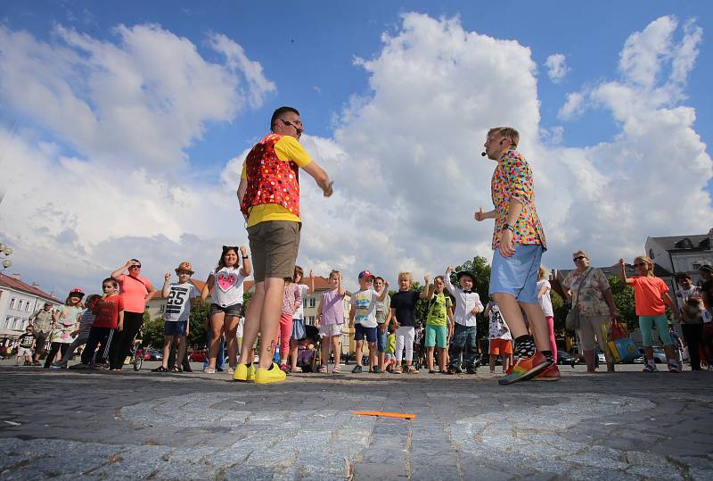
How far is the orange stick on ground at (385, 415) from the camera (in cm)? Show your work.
Edges: (354, 411), (416, 417)
Actual size: about 31.0 cm
Size in pixels = sqrt((416 - 354)^2 + (417 - 411)^2) = 62 px
Focal length: about 440 px
Distance = focal length * actual size / size in pixels = 440 * 31.0 / 62 = 220.0 cm
